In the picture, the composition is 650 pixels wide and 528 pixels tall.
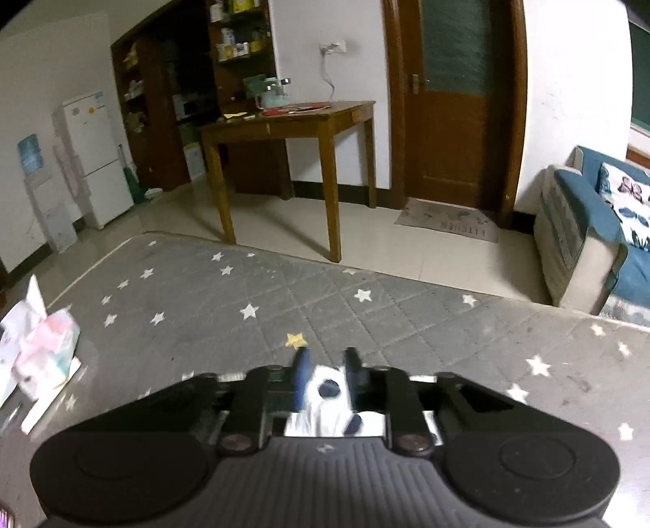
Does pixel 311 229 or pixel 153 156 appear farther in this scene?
pixel 153 156

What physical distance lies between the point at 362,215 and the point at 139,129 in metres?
2.849

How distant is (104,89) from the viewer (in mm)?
2253

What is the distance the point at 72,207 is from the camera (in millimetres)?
2412

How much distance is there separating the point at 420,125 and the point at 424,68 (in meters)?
0.428

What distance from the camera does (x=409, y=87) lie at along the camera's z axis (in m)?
1.656

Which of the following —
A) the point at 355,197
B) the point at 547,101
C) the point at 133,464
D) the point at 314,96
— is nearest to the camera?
the point at 133,464

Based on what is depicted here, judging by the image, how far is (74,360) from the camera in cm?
30.2

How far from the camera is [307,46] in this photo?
5.190 ft

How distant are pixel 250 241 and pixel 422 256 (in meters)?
1.065

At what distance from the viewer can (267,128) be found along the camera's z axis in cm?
127.8

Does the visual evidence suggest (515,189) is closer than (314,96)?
Yes

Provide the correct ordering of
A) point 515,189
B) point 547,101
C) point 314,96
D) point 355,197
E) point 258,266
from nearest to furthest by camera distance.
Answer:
point 258,266 → point 547,101 → point 515,189 → point 314,96 → point 355,197

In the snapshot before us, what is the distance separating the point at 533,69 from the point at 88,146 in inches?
143.96

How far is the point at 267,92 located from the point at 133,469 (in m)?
1.946

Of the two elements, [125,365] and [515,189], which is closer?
[125,365]

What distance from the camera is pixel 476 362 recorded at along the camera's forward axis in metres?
0.283

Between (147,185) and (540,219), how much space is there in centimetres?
391.5

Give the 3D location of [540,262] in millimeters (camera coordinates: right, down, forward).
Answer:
(1261, -115, 1429)

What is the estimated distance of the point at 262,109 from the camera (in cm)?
161.0

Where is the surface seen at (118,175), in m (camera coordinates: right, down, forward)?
(-2.178, -1.133, 2.512)

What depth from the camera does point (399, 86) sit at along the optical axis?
1.551 meters

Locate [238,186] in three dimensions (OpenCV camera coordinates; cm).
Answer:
(-77.7, -87.5, 257.4)
